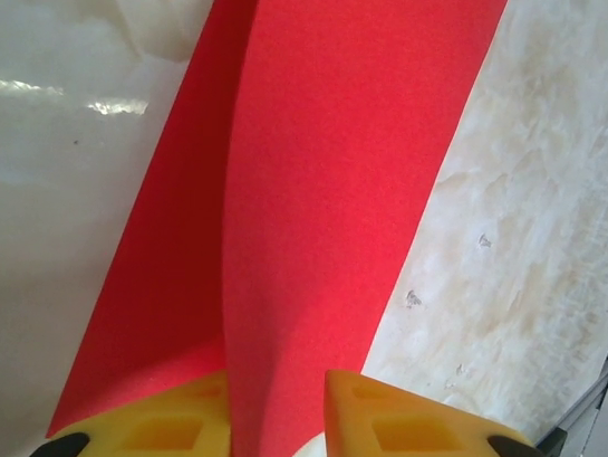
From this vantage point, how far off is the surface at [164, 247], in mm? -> 89 millimetres
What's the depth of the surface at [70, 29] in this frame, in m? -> 0.068 metres
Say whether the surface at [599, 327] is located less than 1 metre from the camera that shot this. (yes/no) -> yes
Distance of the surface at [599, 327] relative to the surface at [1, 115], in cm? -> 53.5 centimetres
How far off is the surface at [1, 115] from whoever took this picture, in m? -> 0.065 metres
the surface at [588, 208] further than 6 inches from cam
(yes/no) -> yes
